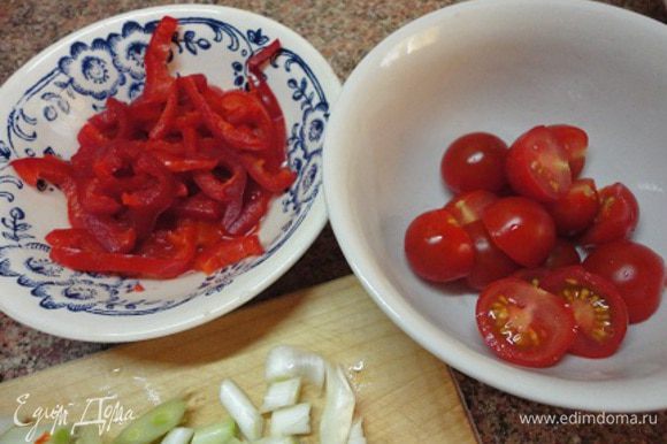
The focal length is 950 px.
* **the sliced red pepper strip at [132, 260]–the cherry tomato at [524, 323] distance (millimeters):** 133
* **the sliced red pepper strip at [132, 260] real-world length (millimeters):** 48
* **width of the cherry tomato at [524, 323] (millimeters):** 31
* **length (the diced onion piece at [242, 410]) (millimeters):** 22
